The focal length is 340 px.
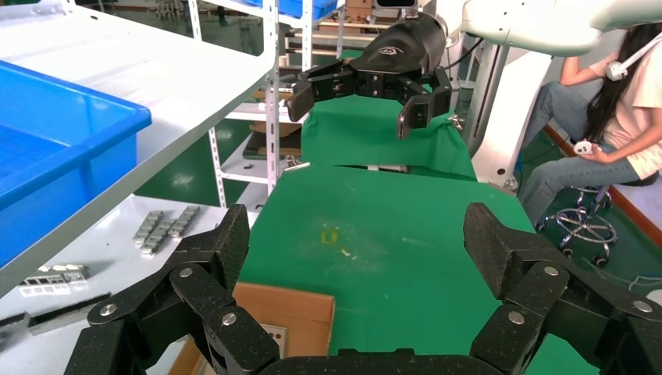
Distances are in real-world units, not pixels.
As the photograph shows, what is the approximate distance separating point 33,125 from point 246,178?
131.4 cm

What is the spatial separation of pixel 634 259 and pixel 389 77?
229.6 cm

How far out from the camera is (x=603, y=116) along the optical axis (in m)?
1.648

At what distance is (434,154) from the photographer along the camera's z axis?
1377 mm

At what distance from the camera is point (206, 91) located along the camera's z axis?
56.2 cm

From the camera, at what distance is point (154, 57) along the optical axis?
638 mm

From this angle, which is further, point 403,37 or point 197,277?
point 403,37

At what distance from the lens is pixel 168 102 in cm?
50.9

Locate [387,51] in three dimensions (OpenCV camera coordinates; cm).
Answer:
(5.8, -14.7, 35.6)

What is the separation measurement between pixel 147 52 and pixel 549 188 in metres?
1.665

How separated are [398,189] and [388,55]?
1.715ft

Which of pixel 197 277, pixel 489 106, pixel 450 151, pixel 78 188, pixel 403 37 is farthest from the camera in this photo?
pixel 489 106

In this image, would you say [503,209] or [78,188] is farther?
[503,209]

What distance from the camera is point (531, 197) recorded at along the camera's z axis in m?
1.625

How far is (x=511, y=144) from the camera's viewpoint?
1778 mm

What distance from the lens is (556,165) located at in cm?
157.0

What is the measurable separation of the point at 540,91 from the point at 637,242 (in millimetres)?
1095

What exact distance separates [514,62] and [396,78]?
1622 mm

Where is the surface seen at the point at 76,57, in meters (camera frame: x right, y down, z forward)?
(-0.440, -0.231, 0.578)

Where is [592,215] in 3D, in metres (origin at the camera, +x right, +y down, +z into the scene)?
(1.529, 0.137, 1.972)

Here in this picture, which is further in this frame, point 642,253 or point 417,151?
point 642,253

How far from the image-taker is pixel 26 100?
0.368 m

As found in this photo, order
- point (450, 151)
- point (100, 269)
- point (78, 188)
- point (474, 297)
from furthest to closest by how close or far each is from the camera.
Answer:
point (450, 151) > point (100, 269) > point (474, 297) > point (78, 188)
